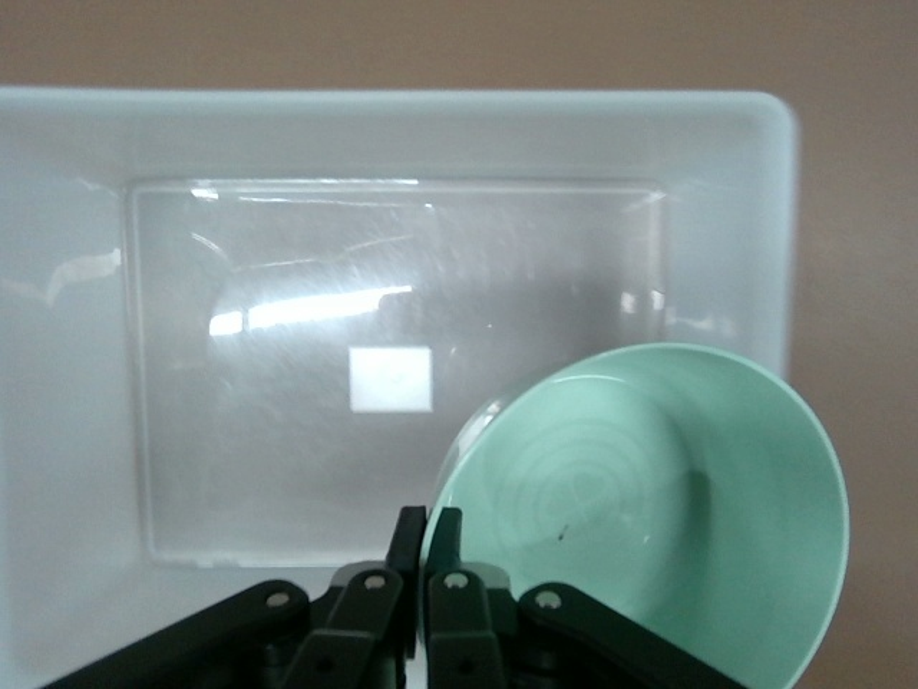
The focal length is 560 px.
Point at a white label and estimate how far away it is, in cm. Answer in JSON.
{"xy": [390, 376], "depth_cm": 31.2}
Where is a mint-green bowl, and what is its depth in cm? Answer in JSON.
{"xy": [661, 480], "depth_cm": 20.0}
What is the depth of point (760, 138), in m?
0.219
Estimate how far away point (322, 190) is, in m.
0.303
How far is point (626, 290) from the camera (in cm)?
31.1
